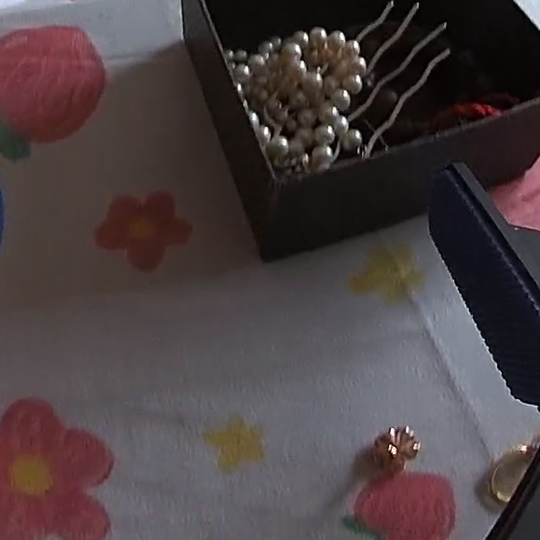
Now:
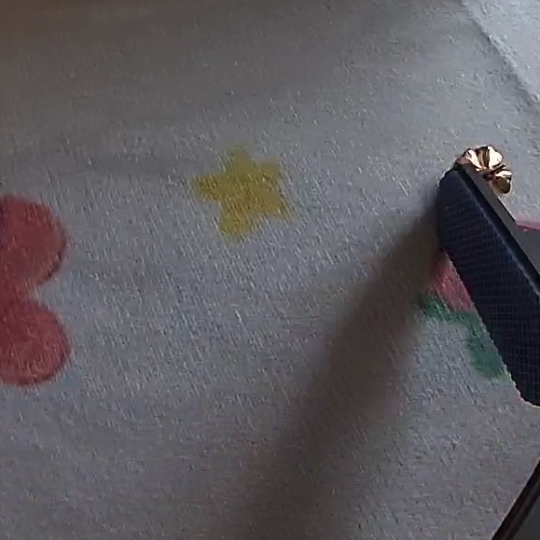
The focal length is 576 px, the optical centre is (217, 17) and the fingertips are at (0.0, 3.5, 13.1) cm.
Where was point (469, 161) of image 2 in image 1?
[390, 436]
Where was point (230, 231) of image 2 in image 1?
[224, 466]
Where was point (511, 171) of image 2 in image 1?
[422, 443]
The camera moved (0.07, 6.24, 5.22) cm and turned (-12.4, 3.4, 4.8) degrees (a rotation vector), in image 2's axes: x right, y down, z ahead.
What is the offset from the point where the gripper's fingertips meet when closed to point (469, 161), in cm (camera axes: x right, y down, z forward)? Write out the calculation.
Same point in image 1: (390, 436)
Lens distortion: too large to triangulate
Depth ≈ 11.4 cm
Right of the camera ≈ 5.5 cm
Down from the camera ≈ 3.1 cm
From the fingertips = (right, down, depth) − fingertips = (5.5, 3.1, 11.4) − (0.0, 3.5, 13.1) = (5.5, -0.4, -1.7) cm
Would closing now pinch that exact spot? no
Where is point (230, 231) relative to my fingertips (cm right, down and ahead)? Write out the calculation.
Same point in image 1: (224, 466)
Lens distortion: too large to triangulate
Depth ≈ 11.3 cm
Right of the camera ≈ 0.3 cm
Down from the camera ≈ 4.4 cm
From the fingertips = (right, down, depth) − fingertips = (0.3, 4.4, 11.3) − (0.0, 3.5, 13.1) = (0.3, 0.9, -1.8) cm
Would closing now pinch that exact spot? yes
